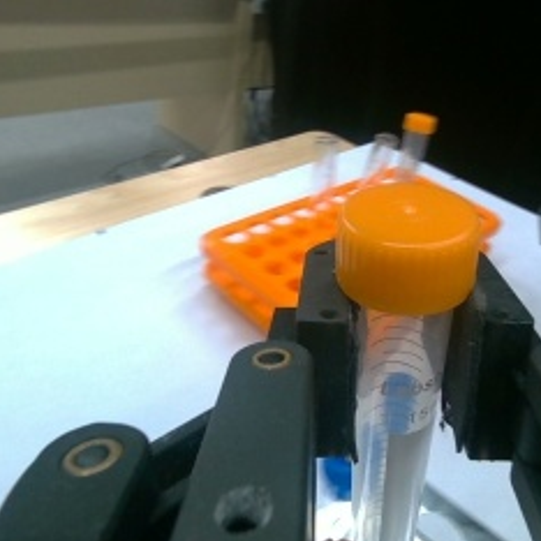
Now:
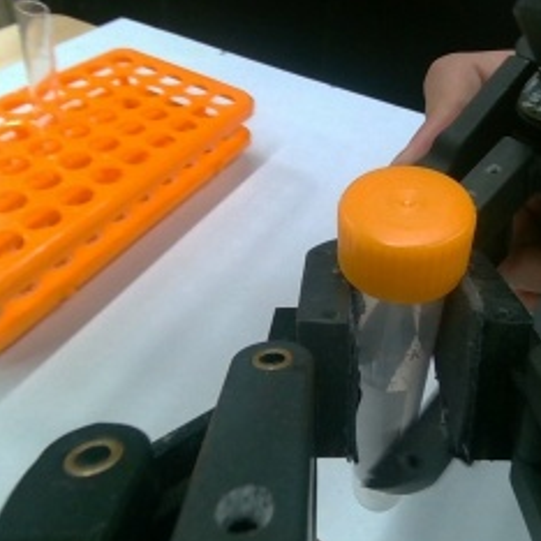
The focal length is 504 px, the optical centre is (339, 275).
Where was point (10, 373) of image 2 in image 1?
hidden
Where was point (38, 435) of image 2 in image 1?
hidden
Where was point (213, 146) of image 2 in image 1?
hidden
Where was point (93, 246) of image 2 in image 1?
hidden
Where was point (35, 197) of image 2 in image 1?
hidden
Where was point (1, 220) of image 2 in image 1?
hidden
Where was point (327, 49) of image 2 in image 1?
[506, 184]
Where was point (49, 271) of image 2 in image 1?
hidden
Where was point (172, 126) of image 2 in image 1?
hidden
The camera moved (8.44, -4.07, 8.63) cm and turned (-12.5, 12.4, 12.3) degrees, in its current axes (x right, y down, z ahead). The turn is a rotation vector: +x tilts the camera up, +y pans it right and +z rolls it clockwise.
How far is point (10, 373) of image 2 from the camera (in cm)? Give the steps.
Match in image 1: hidden, so can't triangulate
Depth by eye ≈ 24.1 cm
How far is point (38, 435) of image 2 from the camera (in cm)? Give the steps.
Match in image 1: hidden, so can't triangulate
Depth by eye ≈ 22.2 cm
